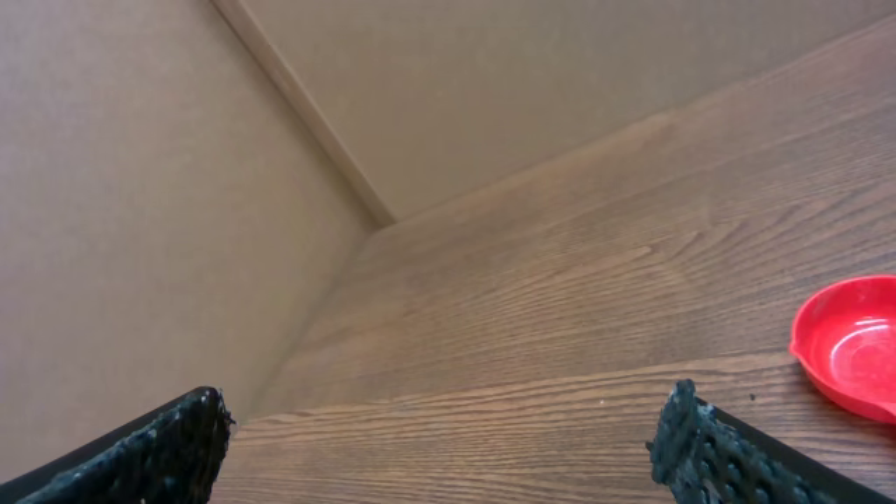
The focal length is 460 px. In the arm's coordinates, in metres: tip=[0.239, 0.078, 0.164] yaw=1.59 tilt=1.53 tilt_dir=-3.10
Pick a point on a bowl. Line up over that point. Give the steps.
Bowl: at (844, 322)
Going straight down, the gripper lands: below the image
Gap right in the image ≈ 0.133 m
Gap up in the image ≈ 0.111 m
Image right, in the arm's axes = (cos(yaw), sin(yaw)) = (cos(1.59), sin(1.59)) = (-0.019, 1.000)
Image up, in the arm's axes = (-sin(yaw), cos(yaw)) = (-1.000, -0.019)
Move = gap right × image right + gap up × image up = 0.133 × (-0.019, 1.000) + 0.111 × (-1.000, -0.019) = (-0.114, 0.131) m
Target = tip + move = (0.239, 0.078) + (-0.114, 0.131) = (0.125, 0.209) m
Distance to move = √((-0.114)² + 0.131²) = 0.174 m
Lined up before the move (within 0.02 m)? 0.174 ≥ 0.02, so no
